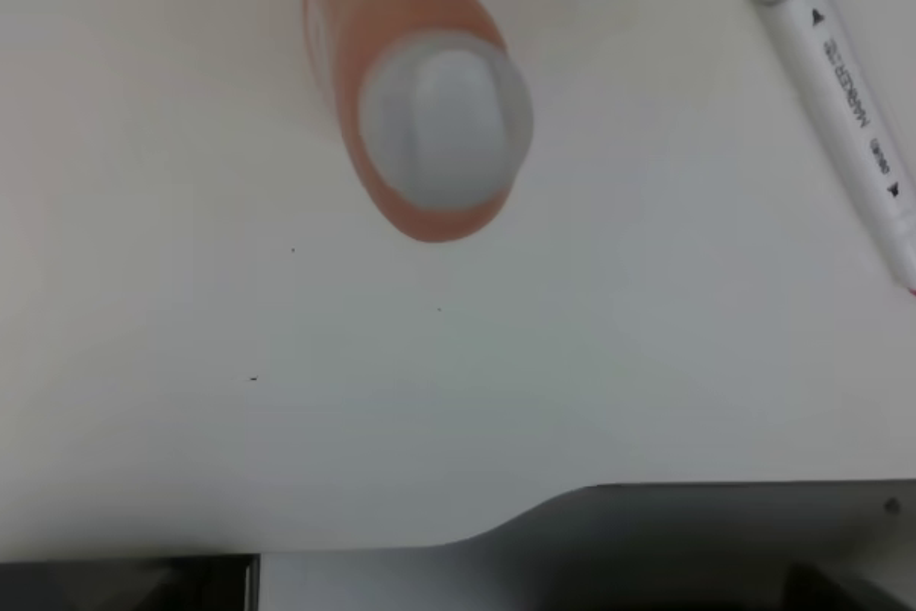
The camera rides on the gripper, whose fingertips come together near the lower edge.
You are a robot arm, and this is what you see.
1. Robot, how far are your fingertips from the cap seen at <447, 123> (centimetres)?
7
